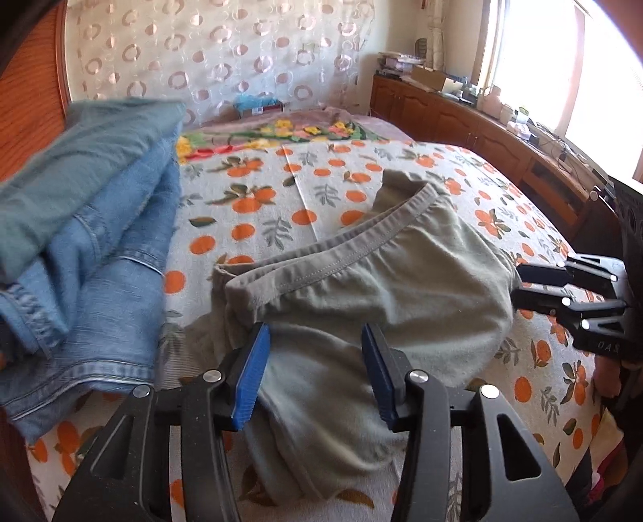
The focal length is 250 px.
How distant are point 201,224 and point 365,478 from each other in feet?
0.708

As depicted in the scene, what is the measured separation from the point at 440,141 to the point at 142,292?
177.4 centimetres

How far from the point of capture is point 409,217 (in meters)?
0.165

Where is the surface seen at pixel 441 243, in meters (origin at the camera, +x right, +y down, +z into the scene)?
(0.084, -0.018, 0.151)

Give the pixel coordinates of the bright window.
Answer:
(563, 60)

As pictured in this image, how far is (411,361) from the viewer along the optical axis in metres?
0.115

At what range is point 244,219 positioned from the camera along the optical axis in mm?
203

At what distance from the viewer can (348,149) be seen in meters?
0.304

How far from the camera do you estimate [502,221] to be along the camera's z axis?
239mm

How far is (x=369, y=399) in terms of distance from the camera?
106 mm

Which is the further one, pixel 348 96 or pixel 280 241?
pixel 348 96

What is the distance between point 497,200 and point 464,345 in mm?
273

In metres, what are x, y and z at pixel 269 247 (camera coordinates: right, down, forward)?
(-0.034, -0.017, 0.182)

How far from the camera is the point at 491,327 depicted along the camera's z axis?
0.389 feet

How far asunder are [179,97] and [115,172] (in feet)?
6.125

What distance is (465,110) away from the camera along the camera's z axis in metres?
1.065

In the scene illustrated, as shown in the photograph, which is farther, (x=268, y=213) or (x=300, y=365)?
(x=268, y=213)

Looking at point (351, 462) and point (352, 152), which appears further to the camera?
point (352, 152)
